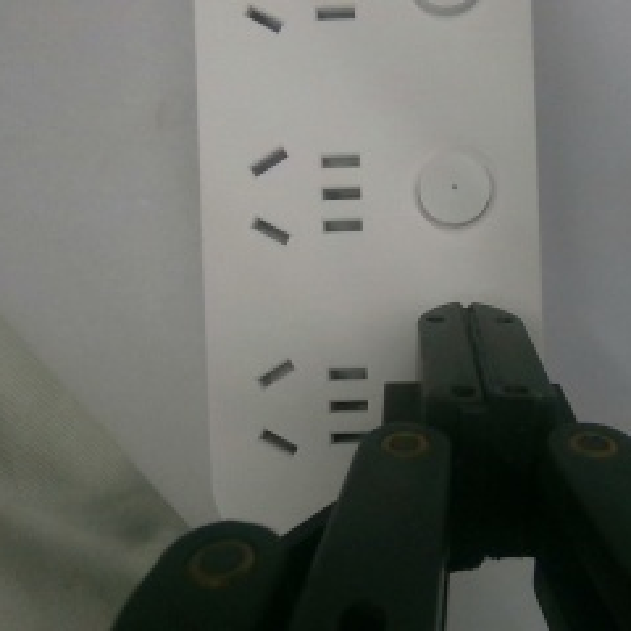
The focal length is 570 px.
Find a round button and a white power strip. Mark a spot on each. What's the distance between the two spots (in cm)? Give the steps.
Round button: pixel (453, 185), depth: about 11.1 cm
White power strip: pixel (369, 122), depth: about 11.3 cm
Offset across the image: about 2.1 cm
Depth offset = 11.3 - 11.1 = 0.2 cm
Total distance = sqrt(offset across the image^2 + depth offset^2) = sqrt(2.1^2 + 0.2^2) = 2.1 cm
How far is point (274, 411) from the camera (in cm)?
11.4
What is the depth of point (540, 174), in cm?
14.3
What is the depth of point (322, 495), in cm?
11.5
